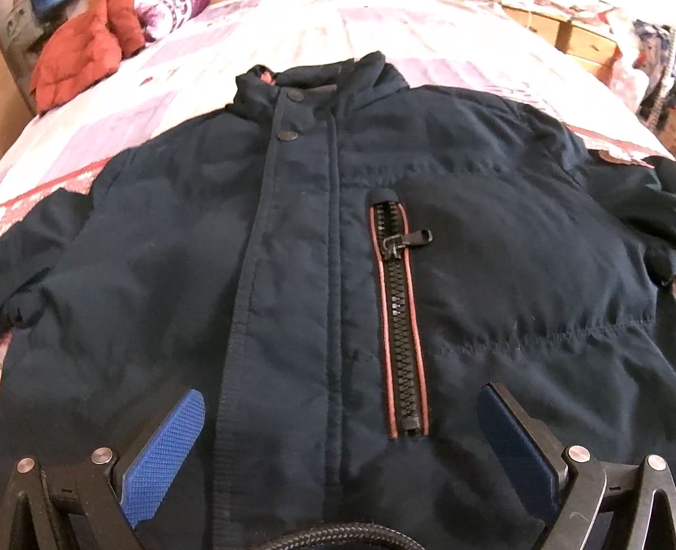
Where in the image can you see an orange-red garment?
[80, 49]

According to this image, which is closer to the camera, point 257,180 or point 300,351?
point 300,351

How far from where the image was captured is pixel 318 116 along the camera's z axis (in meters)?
0.22

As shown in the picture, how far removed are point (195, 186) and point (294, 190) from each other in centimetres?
9.0

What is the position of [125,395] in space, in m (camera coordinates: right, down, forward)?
(-0.116, 0.065, 0.113)

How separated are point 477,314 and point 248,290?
0.12m

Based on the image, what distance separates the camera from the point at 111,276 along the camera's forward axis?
0.16 m

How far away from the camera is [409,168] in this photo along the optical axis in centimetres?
18.3

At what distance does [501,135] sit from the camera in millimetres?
198

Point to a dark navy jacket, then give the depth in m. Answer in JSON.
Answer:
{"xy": [298, 263], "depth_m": 0.146}

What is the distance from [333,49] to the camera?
0.39 metres

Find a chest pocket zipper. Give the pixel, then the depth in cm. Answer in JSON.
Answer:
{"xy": [401, 316], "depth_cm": 13.3}

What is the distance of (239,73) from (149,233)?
0.36m

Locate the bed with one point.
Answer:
(324, 41)

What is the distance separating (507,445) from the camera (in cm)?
6.8

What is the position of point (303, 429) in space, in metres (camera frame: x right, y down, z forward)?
(-0.015, 0.065, 0.107)

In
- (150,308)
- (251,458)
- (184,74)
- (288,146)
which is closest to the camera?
(251,458)

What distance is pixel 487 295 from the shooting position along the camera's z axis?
0.434 ft

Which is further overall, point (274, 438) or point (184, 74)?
point (184, 74)

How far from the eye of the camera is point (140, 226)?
0.600ft
